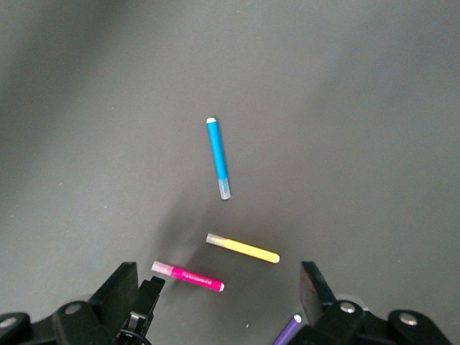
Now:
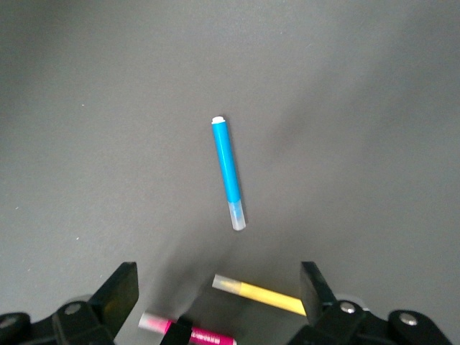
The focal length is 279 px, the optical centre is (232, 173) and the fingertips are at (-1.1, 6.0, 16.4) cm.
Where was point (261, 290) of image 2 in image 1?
[244, 245]
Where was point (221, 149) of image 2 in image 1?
[213, 141]
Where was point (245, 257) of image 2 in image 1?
[230, 219]
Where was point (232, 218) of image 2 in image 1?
[220, 191]
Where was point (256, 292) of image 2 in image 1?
[240, 246]
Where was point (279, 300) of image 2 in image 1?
[258, 252]
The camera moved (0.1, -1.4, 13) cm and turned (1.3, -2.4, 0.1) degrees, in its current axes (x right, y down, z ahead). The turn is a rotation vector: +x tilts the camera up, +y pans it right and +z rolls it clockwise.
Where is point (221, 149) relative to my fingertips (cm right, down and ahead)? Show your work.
Match in image 1: (213, 141)
Lens distortion: small
Without the rotation = (213, 141) rotated by (-1.3, 2.4, -0.1) degrees = (225, 147)
Parallax in x = 225 - 221 = 4 px, too small to triangulate
Depth by eye: about 31.1 cm
Right of the camera = (x - centre x) * depth / focal length = (221 - 232) * 31.1 / 279 = -1.2 cm
Down from the camera = (y - centre y) * depth / focal length = (149 - 173) * 31.1 / 279 = -2.7 cm
From the fingertips = (right, down, depth) - fingertips = (-1.2, -2.7, 31.1) - (-1.1, 6.0, 16.4) = (-0.1, -8.7, 14.7) cm
Would closing now pinch that exact spot? no
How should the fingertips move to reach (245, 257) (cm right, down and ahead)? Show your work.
Match in image 1: (230, 219)
Lens distortion: small
Without the rotation = (230, 219) rotated by (-1.3, 2.4, -0.1) degrees = (242, 226)
Parallax in y = 226 - 257 = -31 px
Pixels from centre = 226 - 173 = 53 px
Depth = (focal length * move down - pixels from centre * move ahead) / parallax = (279 * (-1.4) - 53 * 13) / (-31) = (-390.6 - 689) / (-31) = -1079.6 / (-31) = 34.8 cm
Right of the camera = (x - centre x) * depth / focal length = (245 - 232) * 34.8 / 279 = 1.6 cm
Down from the camera = (y - centre y) * depth / focal length = (257 - 173) * 34.8 / 279 = 10.5 cm
From the fingertips = (right, down, depth) - fingertips = (1.6, 10.5, 34.8) - (-1.1, 6.0, 16.4) = (2.7, 4.5, 18.4) cm
Would closing now pinch that exact spot? no
